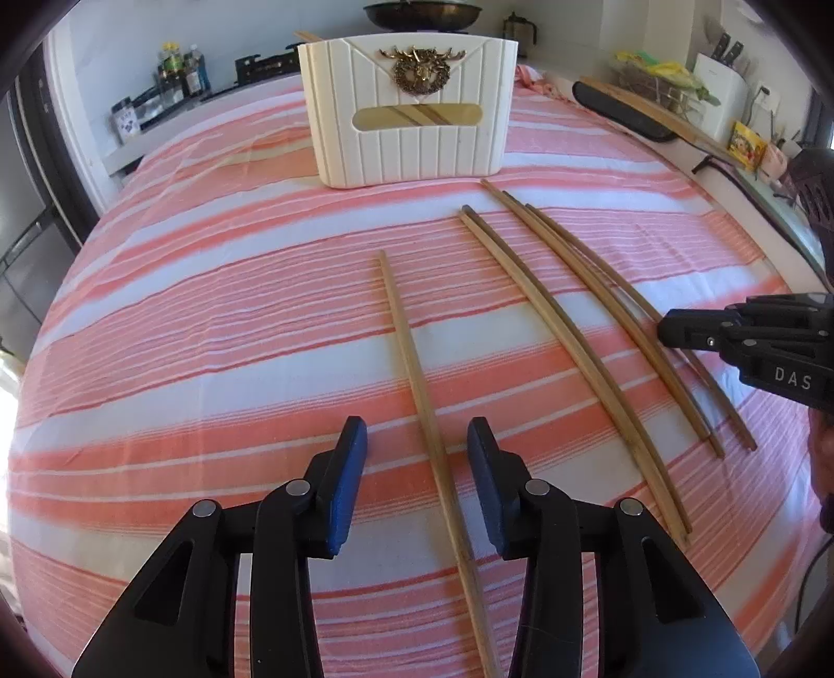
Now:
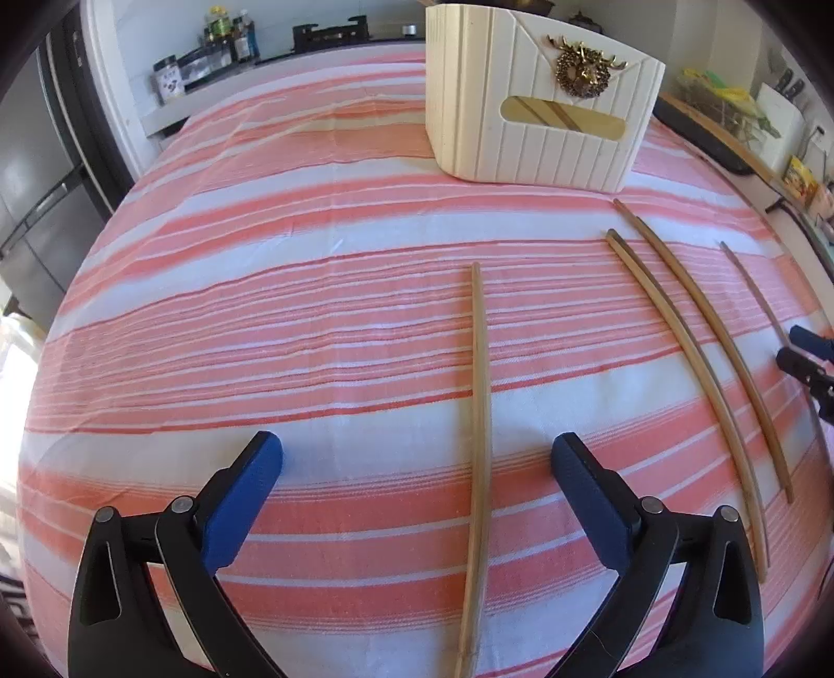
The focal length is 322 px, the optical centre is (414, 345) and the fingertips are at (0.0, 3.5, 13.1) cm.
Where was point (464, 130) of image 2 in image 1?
[327, 146]
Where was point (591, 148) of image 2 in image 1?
[449, 138]
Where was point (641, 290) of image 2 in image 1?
[486, 253]
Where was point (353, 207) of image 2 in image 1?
[243, 226]
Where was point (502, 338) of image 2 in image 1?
[328, 308]
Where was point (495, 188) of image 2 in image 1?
[363, 190]
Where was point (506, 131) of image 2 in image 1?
[362, 140]
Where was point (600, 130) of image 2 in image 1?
[460, 119]
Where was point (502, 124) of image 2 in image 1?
[357, 135]
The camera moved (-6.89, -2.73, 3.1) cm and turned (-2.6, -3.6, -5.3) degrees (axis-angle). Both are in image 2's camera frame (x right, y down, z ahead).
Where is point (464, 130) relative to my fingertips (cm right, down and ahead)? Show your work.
Match in image 1: (327, 146)
Lens distortion: too large to triangulate
Depth ~ 16.7 cm
Right of the camera ~ 3.1 cm
Down from the camera ~ -13.4 cm
Offset = (right, down, depth) - fingertips = (3.1, -13.4, 16.7) - (0.0, 3.5, 13.1) = (3.1, -16.9, 3.6) cm
Between the fingers? no
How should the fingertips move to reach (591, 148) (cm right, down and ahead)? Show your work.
Match in image 1: (449, 138)
Lens distortion: too large to triangulate
Depth ~ 16.9 cm
Right of the camera ~ 12.4 cm
Down from the camera ~ -13.7 cm
Offset = (right, down, depth) - fingertips = (12.4, -13.7, 16.9) - (0.0, 3.5, 13.1) = (12.4, -17.2, 3.8) cm
Between the fingers? no
